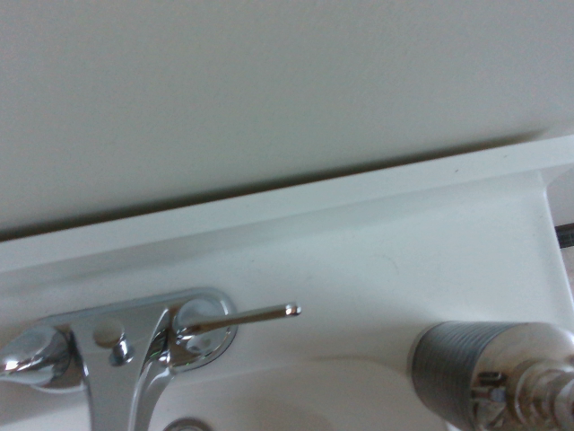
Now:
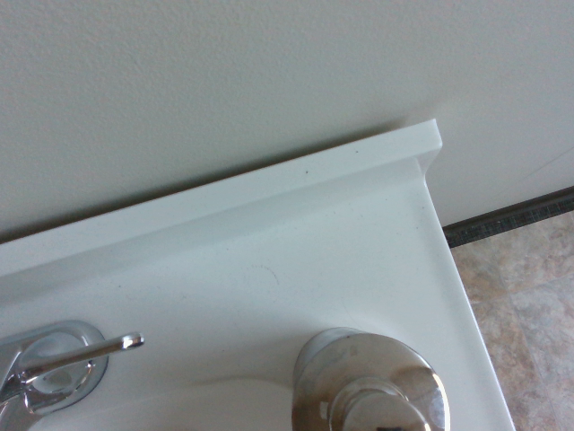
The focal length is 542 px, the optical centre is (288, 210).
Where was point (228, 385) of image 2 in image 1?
[346, 363]
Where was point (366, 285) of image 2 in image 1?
[482, 284]
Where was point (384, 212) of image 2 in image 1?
[503, 217]
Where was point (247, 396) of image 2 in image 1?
[363, 375]
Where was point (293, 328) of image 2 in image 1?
[411, 317]
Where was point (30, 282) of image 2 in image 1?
[179, 248]
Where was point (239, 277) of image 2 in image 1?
[363, 265]
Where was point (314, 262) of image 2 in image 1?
[434, 258]
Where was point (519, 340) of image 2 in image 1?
hidden
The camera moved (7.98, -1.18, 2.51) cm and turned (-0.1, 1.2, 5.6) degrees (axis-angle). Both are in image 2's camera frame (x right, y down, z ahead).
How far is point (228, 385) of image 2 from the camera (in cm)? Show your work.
In image 1: (346, 363)
Lens distortion: small
Without the rotation = (346, 363) rotated by (0.1, -1.2, -5.6) degrees = (349, 356)
Parallax in x = 349 - 228 = 121 px
Pixels from centre = 349 - 288 = 61 px
Depth = (focal length · move right - pixels from centre · move ahead) / parallax = (542 · 7.98 - 61 · 2.51) / 121 = (4325.16 - 153.11) / 121 = 4172.05 / 121 = 34.5 cm
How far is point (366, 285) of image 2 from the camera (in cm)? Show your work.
In image 1: (482, 284)
Lens distortion: small
Without the rotation = (482, 284) rotated by (0.1, -1.2, -5.6) degrees = (475, 264)
Parallax in x = 475 - 366 = 109 px
Pixels from centre = 475 - 288 = 187 px
Depth = (focal length · move right - pixels from centre · move ahead) / parallax = (542 · 7.98 - 187 · 2.51) / 109 = (4325.16 - 469.37) / 109 = 3855.79 / 109 = 35.4 cm
